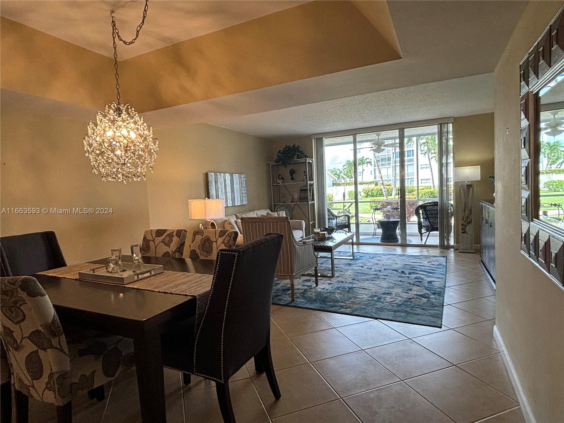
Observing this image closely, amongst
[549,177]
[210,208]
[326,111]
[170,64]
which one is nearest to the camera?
[549,177]

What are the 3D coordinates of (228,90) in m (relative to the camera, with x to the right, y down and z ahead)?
(-0.48, -1.09, 2.88)

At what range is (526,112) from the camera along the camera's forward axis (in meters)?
1.57

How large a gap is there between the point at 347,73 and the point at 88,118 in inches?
110

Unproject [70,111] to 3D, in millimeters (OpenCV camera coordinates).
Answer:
(-2102, -991, 3168)

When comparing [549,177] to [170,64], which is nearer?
[549,177]

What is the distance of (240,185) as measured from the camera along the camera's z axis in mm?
6445

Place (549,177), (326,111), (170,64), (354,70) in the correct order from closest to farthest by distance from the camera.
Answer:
(549,177) < (354,70) < (170,64) < (326,111)

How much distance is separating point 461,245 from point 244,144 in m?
4.74

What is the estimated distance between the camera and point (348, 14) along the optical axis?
232 cm

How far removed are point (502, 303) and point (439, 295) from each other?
49.9 inches

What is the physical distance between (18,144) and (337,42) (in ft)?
9.78

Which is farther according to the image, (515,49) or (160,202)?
(160,202)

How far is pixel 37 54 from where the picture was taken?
8.55 feet

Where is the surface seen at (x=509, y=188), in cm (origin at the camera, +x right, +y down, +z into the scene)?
(145, -14, 203)

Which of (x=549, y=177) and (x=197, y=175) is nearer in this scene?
(x=549, y=177)

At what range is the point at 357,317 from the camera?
317 centimetres

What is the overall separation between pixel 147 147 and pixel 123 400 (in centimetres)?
185

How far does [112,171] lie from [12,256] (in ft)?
3.24

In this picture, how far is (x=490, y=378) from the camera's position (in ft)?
6.84

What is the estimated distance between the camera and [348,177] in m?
7.34

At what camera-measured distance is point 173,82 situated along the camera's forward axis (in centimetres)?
311

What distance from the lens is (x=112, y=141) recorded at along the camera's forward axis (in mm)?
2420
